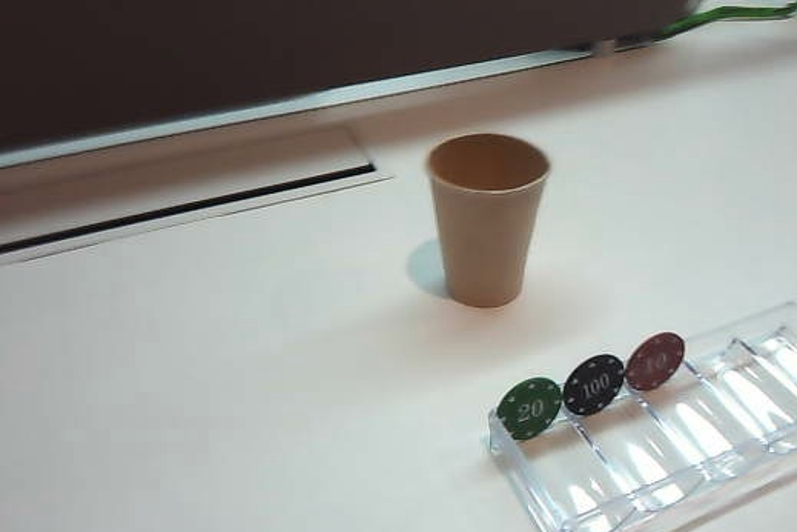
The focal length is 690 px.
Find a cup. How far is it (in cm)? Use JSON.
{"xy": [487, 176], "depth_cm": 44.9}
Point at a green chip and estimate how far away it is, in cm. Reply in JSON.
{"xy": [527, 409], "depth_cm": 35.8}
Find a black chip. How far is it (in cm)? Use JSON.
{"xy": [593, 386], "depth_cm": 37.3}
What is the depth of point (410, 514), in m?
0.339
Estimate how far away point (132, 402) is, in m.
0.395
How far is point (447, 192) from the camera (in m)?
0.399
